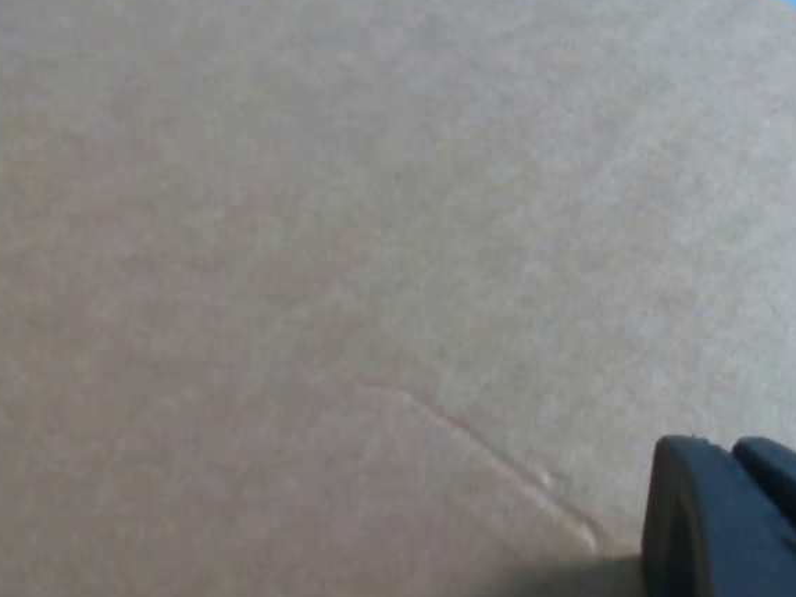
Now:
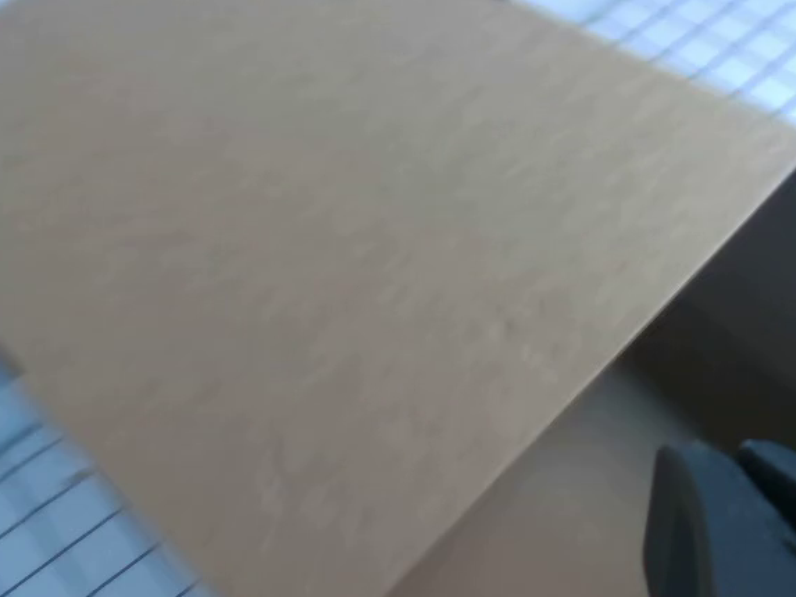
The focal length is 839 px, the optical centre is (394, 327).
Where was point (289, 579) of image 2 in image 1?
out of view
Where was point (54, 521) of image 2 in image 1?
out of view
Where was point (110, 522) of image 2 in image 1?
out of view
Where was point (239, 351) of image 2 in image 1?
out of view
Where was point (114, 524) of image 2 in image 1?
out of view
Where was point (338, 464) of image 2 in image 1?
out of view
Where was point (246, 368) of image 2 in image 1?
out of view
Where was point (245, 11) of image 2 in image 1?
out of view
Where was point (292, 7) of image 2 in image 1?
out of view
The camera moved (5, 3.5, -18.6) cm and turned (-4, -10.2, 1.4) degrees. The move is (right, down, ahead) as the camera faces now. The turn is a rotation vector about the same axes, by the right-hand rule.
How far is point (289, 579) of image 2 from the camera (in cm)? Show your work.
Same point in image 1: out of view, so can't triangulate
Depth ≈ 23.9 cm
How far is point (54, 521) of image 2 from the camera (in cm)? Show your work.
Same point in image 1: out of view, so can't triangulate
Depth ≈ 56.9 cm
